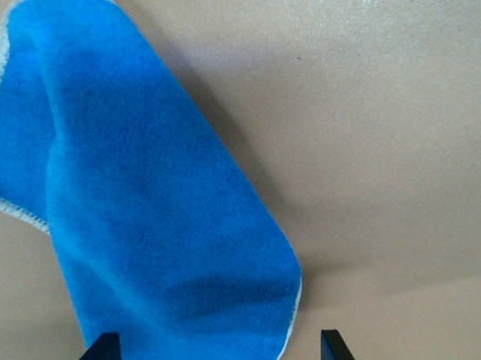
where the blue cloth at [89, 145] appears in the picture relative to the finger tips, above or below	above
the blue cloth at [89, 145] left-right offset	left: 54 mm
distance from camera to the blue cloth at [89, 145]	140 mm
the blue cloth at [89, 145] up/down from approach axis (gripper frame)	up: 90 mm
